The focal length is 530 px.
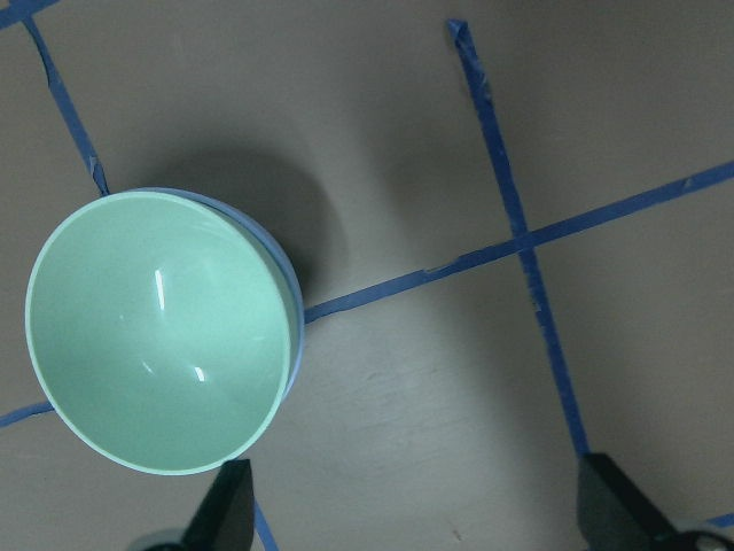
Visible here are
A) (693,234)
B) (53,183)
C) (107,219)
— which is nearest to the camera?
(107,219)

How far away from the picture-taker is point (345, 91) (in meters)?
0.344

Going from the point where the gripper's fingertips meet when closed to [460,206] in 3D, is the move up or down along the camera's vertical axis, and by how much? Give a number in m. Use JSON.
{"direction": "up", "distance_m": 0.105}

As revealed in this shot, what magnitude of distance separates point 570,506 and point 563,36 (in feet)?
1.078

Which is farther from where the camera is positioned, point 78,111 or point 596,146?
point 78,111

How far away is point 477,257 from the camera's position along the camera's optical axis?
0.361 metres

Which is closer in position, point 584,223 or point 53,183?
point 584,223

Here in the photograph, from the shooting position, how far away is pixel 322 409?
1.299 feet

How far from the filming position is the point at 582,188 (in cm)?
34.6

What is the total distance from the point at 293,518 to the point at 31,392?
22.6 cm

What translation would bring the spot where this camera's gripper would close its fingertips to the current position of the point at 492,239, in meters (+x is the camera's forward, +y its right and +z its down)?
(0.198, 0.070, -0.083)

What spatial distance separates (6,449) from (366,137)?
378 mm

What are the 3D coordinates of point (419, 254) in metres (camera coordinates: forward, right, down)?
(0.364, 0.034, -0.016)

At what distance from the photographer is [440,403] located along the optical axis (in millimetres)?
387

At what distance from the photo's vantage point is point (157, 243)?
1.185 ft

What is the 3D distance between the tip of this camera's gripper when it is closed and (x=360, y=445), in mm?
251

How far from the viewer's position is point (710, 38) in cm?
32.0

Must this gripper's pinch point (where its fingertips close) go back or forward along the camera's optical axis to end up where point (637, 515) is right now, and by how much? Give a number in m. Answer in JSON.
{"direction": "back", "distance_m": 0.047}

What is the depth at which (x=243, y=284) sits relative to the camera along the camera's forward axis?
36.4cm

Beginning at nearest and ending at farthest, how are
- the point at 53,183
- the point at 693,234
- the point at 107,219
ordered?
the point at 107,219
the point at 693,234
the point at 53,183

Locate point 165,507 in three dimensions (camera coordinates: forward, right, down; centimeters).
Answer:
(42.6, -16.4, 18.5)

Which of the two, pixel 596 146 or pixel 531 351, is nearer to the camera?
pixel 596 146

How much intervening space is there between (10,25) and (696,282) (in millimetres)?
487

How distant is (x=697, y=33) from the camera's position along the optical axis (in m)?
0.320

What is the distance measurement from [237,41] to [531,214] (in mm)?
221

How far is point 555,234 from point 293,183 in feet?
0.587

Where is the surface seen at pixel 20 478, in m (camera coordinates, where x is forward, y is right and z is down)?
(0.430, -0.285, 0.163)
